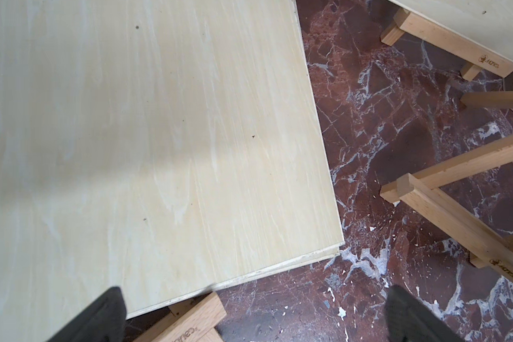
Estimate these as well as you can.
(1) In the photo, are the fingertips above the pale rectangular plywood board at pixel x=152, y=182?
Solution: no
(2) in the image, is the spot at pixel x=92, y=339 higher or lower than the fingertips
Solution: lower
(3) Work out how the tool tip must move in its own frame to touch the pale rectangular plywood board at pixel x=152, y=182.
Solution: left: 3.4 inches; down: 1.4 inches; forward: 4.9 inches
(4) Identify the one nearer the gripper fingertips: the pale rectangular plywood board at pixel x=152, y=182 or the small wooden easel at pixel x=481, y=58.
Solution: the pale rectangular plywood board
